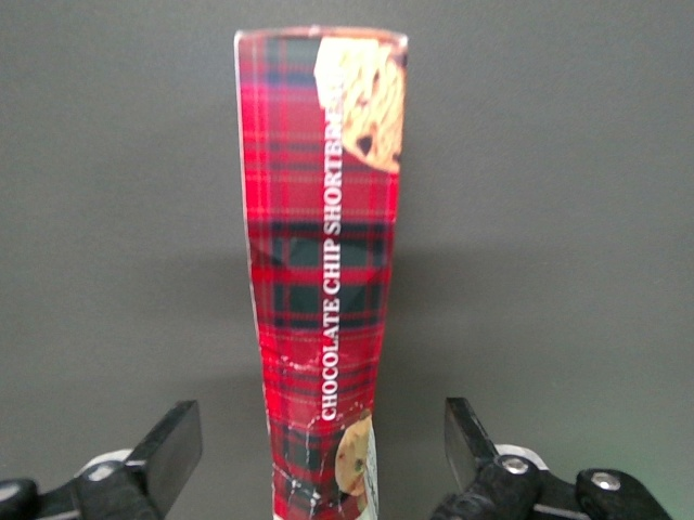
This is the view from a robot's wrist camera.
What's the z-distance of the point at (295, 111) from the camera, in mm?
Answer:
103 mm
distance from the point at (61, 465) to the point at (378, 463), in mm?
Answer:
167 mm
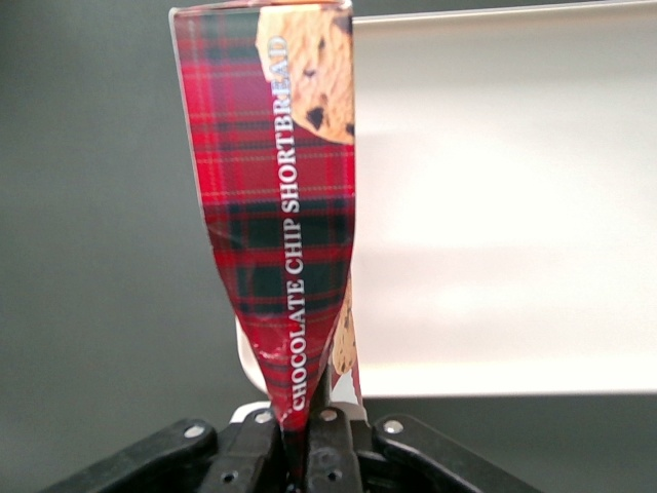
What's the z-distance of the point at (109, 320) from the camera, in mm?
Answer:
327 mm
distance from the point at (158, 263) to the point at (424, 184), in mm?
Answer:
218 mm
